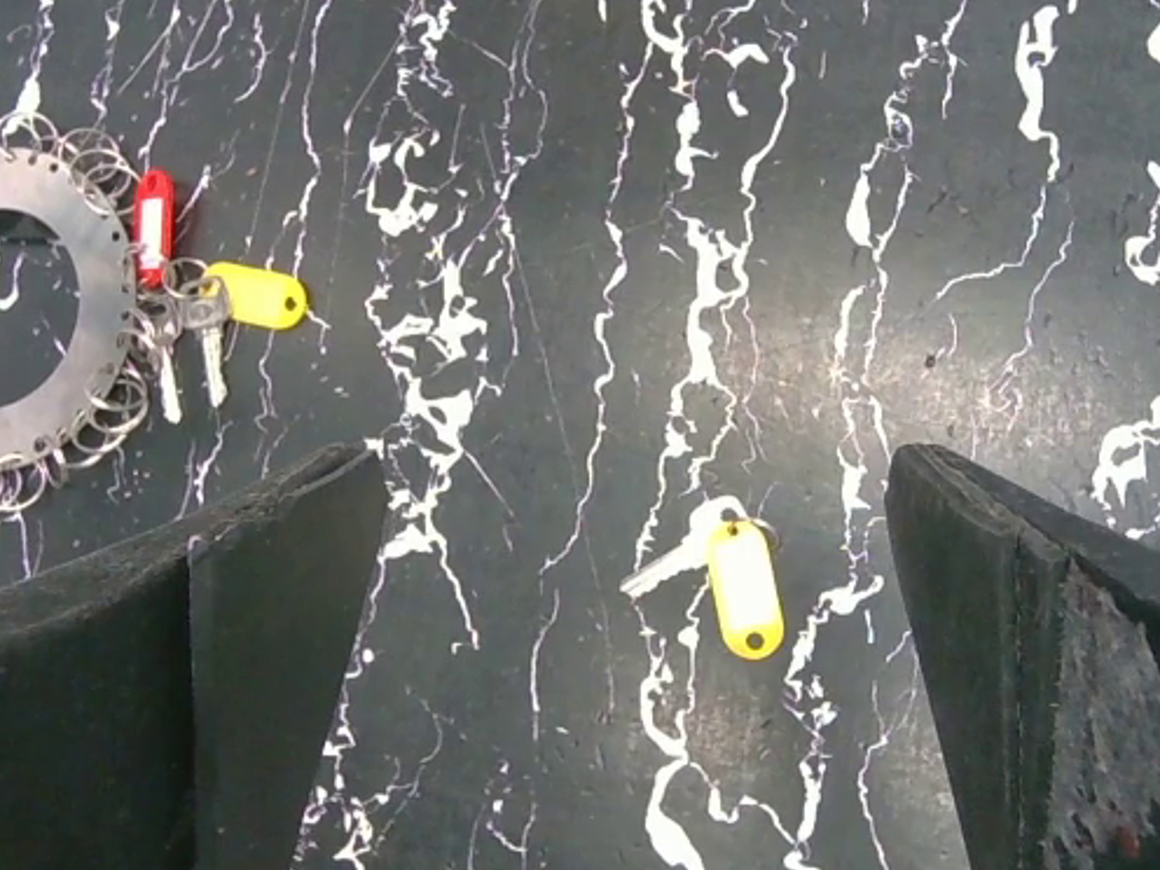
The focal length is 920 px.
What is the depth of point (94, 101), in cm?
40.3
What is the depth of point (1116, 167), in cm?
33.0
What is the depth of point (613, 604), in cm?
33.6
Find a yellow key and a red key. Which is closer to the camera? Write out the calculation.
Yellow key: at (742, 581), depth ≈ 32.7 cm
Red key: at (155, 192), depth ≈ 38.0 cm
Comparison: 32.7 < 38.0
Closer to the camera: yellow key
